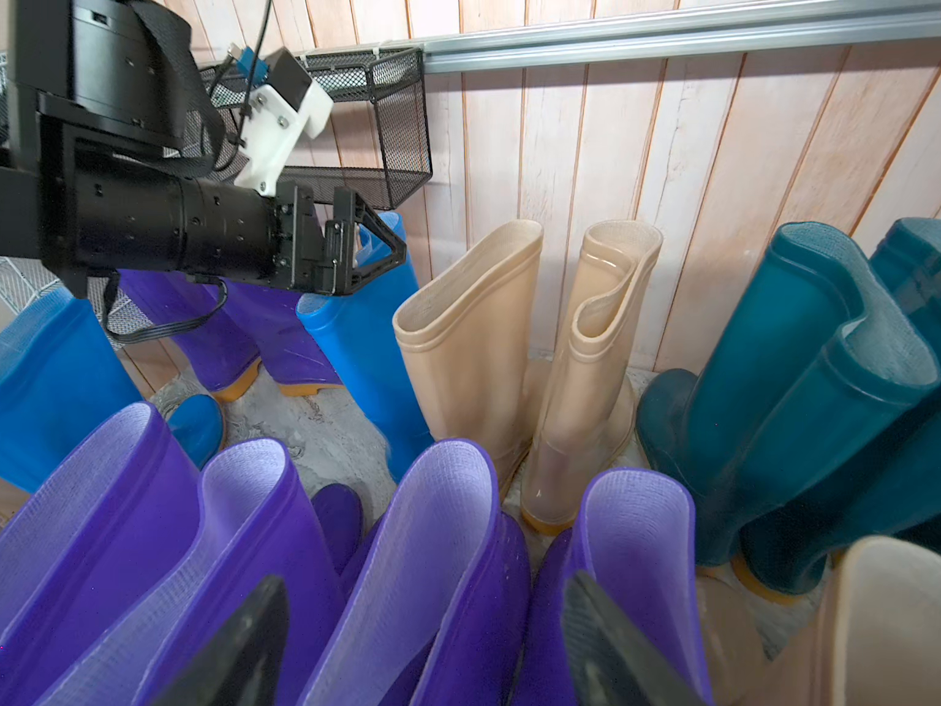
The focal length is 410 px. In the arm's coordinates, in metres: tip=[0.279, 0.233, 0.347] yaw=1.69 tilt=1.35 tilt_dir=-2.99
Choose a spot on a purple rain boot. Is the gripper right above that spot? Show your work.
Purple rain boot: pixel (629, 540)
Where the gripper would land: (460, 691)
Offset right in the picture ≈ 0.072 m
Offset up in the picture ≈ 0.049 m
Picture right, in the arm's axes = (cos(yaw), sin(yaw)) = (cos(1.69), sin(1.69)) = (-0.119, 0.993)
Picture up, in the arm's axes = (-sin(yaw), cos(yaw)) = (-0.993, -0.119)
Move = offset right × picture right + offset up × picture up = 0.072 × (-0.119, 0.993) + 0.049 × (-0.993, -0.119) = (-0.057, 0.066) m
New position = tip + move = (0.279, 0.233) + (-0.057, 0.066) = (0.222, 0.299) m
Length of the move = √((-0.057)² + 0.066²) = 0.087 m
Lined up (within 0.02 m)? 0.087 ≥ 0.02, so no
